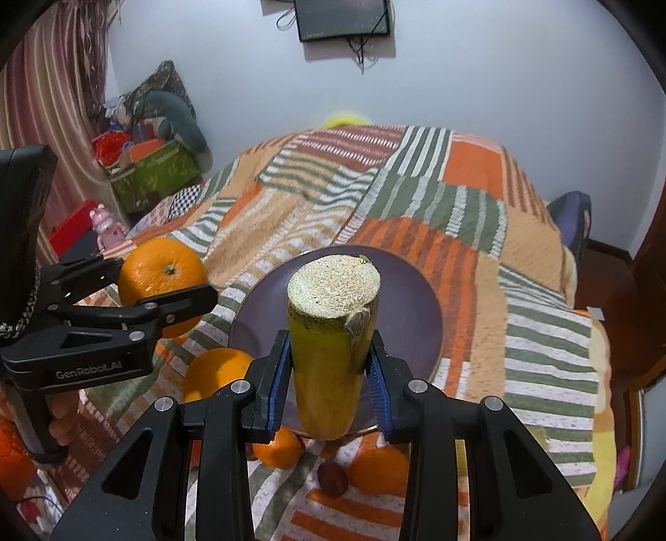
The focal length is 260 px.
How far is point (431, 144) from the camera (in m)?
0.445
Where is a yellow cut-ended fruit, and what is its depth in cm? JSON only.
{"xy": [334, 291], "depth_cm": 8.7}
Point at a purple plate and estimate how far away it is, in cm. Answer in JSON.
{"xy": [410, 314], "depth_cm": 21.3}
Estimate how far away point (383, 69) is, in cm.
83.9
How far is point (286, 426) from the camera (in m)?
0.162
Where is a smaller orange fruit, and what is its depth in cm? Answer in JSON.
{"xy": [283, 451], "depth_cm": 13.9}
